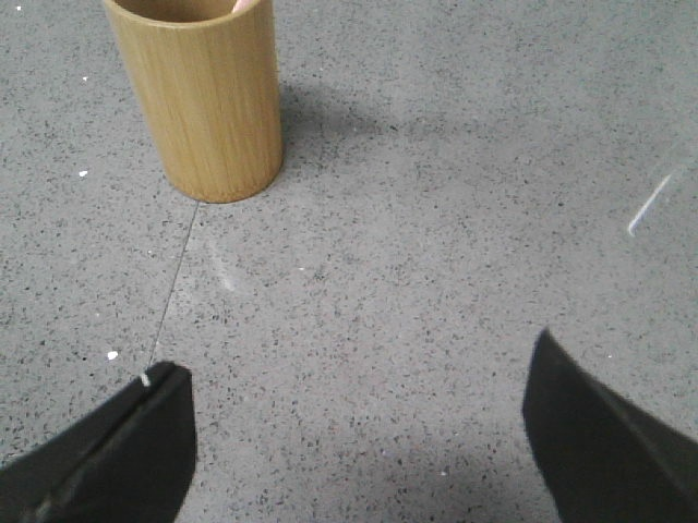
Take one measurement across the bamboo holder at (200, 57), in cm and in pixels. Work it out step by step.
Physical size ≈ 7.5 cm
Edges: (139, 103), (278, 93)
Size in pixels = sqrt((278 - 139)^2 + (103 - 93)^2) = 139 px
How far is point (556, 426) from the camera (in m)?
0.099
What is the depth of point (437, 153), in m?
0.379
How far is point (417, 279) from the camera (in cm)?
32.4
